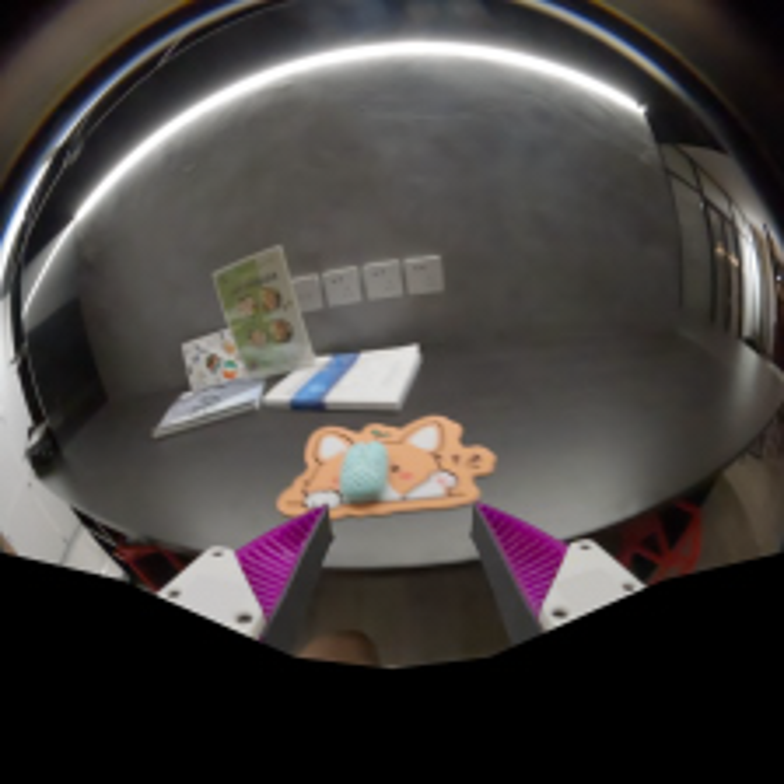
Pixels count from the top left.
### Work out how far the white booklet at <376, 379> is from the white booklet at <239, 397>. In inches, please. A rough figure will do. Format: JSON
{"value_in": 13}

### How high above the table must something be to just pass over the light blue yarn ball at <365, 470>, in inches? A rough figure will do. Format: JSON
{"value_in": 2}

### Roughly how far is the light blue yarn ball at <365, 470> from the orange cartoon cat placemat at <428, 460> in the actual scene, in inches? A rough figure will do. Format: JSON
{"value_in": 4}

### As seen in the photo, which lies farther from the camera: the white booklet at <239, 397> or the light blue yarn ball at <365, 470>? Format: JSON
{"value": "white booklet"}

